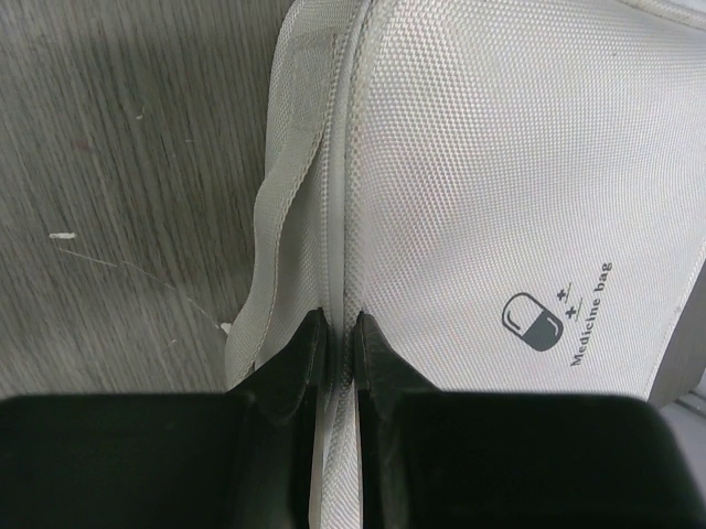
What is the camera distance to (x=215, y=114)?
175 mm

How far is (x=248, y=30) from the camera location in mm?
169

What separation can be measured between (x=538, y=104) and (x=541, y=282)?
6.8cm

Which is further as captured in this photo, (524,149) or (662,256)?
(662,256)

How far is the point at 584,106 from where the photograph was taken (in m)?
0.142

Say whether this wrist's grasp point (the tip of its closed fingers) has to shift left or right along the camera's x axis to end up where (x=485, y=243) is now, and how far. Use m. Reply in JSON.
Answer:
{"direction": "right", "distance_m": 0.050}

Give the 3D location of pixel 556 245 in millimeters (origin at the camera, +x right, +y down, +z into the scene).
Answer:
(79, -9, 163)

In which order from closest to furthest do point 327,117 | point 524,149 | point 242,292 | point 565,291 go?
1. point 327,117
2. point 524,149
3. point 565,291
4. point 242,292

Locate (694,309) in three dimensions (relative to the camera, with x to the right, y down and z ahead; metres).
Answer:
(0.367, 0.042, 0.452)

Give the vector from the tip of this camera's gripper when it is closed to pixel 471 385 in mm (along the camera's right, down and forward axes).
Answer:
(52, 29, 25)

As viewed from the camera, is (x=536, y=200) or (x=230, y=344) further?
(x=230, y=344)

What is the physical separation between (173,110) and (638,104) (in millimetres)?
172

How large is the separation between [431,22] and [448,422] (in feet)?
0.359

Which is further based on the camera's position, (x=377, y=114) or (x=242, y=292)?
(x=242, y=292)

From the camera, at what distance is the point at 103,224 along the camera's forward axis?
17.1cm

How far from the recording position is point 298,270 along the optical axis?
13.5 cm

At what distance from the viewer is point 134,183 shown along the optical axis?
0.170m

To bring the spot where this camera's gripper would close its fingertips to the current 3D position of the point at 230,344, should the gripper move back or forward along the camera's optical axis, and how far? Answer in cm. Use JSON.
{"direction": "forward", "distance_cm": 3.4}

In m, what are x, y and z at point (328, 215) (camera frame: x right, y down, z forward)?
(-0.005, -0.015, 0.118)

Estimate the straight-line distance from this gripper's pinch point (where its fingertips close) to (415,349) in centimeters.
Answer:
3.0

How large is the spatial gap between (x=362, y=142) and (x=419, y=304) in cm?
6.0

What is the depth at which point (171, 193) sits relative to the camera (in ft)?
0.584

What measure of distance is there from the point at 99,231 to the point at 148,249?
0.019 m

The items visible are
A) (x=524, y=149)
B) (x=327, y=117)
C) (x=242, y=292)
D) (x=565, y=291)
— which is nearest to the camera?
(x=327, y=117)

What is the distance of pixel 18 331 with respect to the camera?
17.0 centimetres

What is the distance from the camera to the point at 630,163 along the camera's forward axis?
0.534 feet

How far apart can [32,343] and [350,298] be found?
0.456 ft
